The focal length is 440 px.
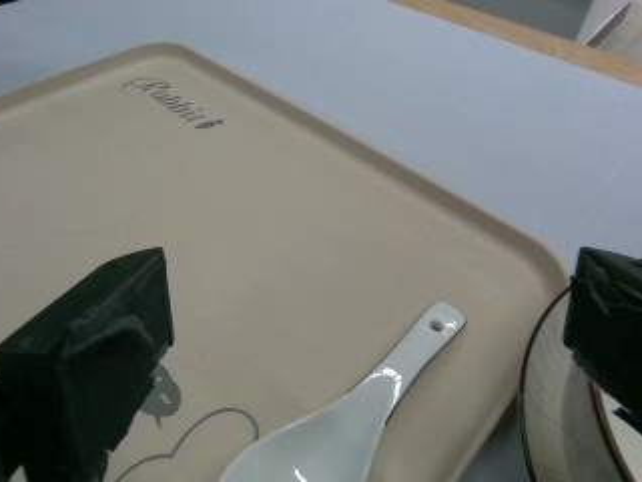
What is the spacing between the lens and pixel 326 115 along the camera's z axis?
0.33 meters

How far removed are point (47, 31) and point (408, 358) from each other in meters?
0.45

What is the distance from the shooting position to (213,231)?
0.803 ft

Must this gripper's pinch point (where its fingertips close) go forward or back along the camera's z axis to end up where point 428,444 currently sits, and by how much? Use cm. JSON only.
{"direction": "forward", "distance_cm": 5.7}

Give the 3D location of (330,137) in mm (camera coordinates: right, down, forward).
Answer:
(6, -70, 295)

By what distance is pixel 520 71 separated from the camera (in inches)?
14.67

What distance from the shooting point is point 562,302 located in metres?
0.18

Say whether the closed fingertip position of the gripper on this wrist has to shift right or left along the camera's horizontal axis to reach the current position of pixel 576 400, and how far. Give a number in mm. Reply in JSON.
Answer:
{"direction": "right", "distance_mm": 64}

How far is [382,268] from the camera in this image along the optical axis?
8.95 inches

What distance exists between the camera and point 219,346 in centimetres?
19.8

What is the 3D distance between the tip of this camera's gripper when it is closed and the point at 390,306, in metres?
0.11

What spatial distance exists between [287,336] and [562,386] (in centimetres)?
11.3

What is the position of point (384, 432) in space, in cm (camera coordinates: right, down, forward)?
(2.5, 7.6, 17.3)

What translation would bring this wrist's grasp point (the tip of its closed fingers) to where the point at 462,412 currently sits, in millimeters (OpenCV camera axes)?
(47, 64, 66)

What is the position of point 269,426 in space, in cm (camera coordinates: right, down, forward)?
(-2.0, 7.4, 17.5)

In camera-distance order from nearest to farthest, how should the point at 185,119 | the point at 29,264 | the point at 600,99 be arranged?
the point at 29,264 → the point at 185,119 → the point at 600,99

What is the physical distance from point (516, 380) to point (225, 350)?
0.421ft

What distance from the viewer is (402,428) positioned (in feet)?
0.57

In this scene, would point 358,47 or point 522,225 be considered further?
point 358,47

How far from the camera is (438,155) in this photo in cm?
29.5

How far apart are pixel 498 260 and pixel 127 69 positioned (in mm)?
327

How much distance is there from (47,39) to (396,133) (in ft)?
1.10

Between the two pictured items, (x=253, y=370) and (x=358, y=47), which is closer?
(x=253, y=370)

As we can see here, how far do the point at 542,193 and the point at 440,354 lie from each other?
14.0 centimetres

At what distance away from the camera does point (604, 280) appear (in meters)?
0.08

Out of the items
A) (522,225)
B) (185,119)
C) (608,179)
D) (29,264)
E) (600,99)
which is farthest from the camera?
(600,99)

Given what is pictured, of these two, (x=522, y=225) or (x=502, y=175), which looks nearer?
(x=522, y=225)
